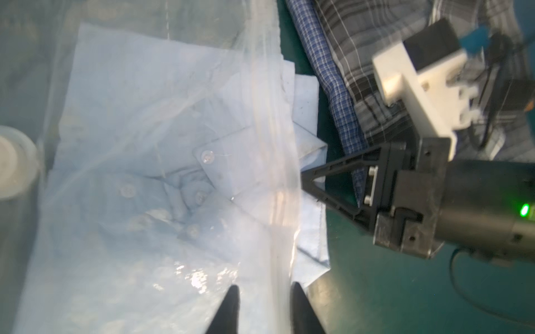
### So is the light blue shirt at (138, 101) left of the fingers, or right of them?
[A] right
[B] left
B

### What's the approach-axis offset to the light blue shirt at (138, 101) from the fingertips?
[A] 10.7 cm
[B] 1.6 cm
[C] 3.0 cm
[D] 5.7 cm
A

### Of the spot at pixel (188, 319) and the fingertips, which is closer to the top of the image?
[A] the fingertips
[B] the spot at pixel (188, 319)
A

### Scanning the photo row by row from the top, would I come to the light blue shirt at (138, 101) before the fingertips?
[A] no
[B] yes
B

